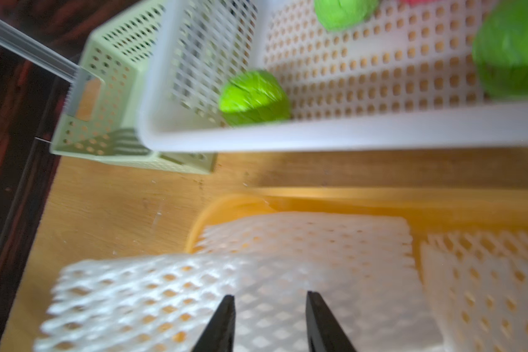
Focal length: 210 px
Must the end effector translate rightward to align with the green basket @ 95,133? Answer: No
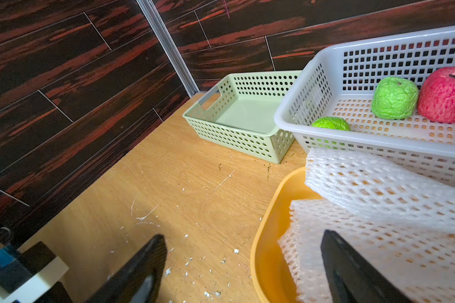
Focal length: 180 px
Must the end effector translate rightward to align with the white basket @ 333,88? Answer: Yes
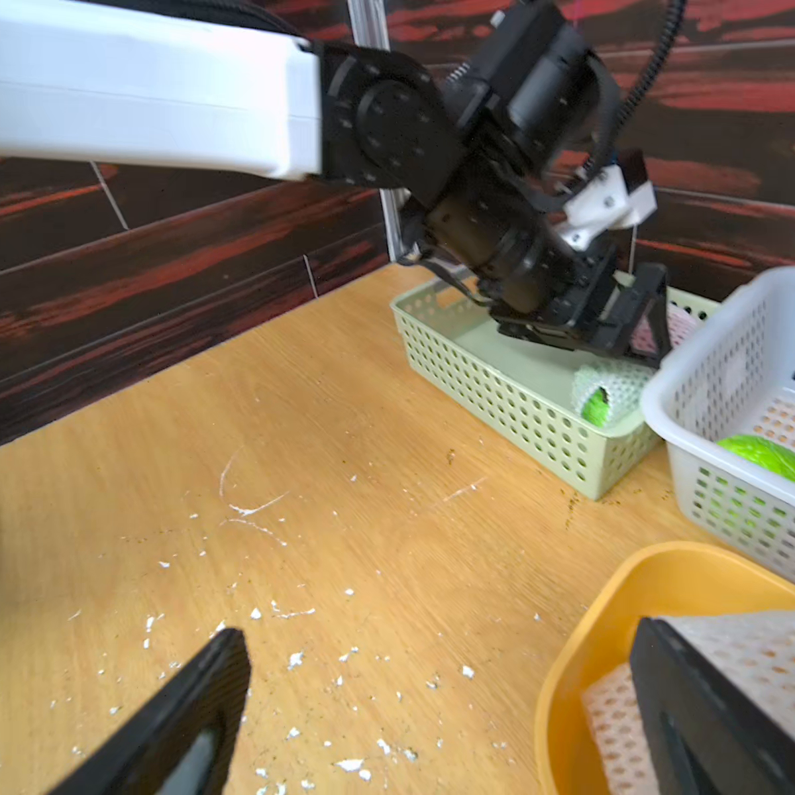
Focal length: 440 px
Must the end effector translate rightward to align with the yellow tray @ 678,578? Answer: Yes
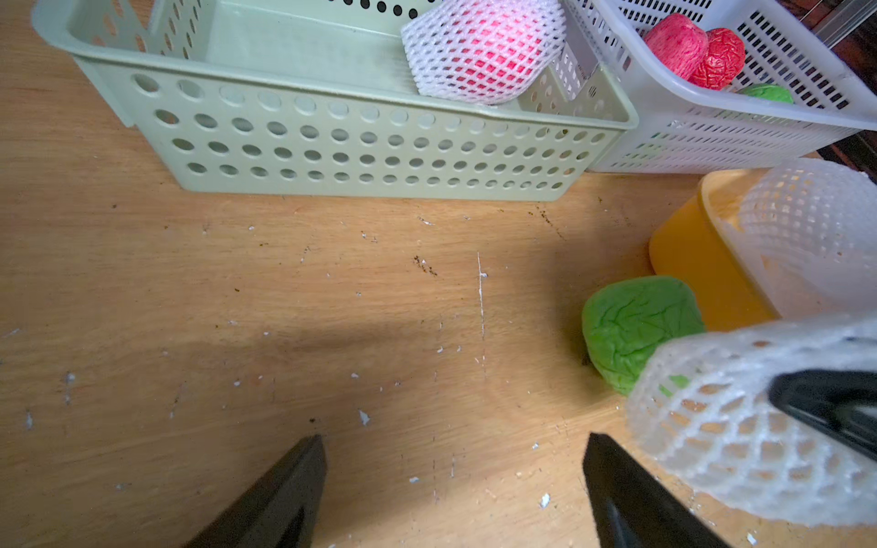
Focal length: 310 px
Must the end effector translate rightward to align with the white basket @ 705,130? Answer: Yes
